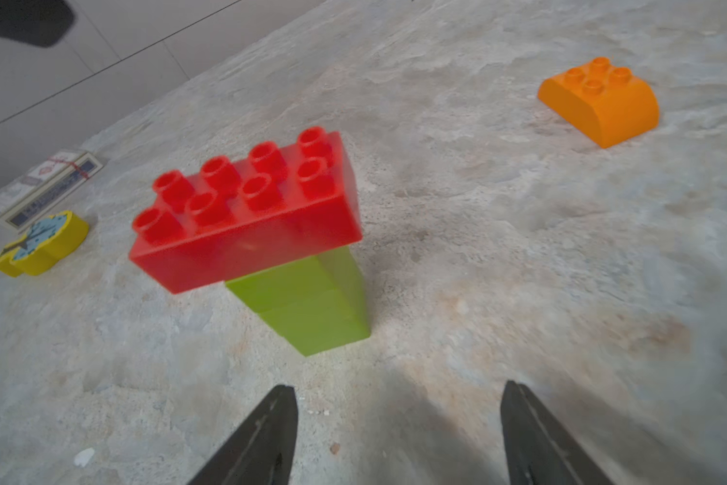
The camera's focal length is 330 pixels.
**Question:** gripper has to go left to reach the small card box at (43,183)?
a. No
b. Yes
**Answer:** b

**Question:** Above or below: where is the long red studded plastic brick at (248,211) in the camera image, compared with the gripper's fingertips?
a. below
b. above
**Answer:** b

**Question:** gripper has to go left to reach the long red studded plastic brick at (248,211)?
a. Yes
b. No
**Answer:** a

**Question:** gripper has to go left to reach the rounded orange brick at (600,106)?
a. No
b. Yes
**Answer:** a

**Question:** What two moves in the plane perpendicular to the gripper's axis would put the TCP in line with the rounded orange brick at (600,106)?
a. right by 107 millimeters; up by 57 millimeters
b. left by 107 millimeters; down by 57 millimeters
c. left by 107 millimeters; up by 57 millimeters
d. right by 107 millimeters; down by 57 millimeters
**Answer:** a

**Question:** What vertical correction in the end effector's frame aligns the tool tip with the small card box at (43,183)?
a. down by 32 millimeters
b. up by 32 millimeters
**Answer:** a

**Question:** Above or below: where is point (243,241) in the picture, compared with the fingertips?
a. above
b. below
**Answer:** a

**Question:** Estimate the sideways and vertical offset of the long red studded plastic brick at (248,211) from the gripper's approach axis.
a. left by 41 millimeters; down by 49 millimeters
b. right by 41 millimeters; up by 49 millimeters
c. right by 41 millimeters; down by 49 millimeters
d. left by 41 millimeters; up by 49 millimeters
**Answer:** d

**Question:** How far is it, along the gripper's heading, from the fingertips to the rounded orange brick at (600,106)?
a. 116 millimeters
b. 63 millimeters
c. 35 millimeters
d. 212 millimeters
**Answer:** a

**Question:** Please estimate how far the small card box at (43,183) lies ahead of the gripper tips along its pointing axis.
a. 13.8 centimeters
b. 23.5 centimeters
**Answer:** b

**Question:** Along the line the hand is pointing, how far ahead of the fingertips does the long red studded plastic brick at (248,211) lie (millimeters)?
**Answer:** 16 millimeters

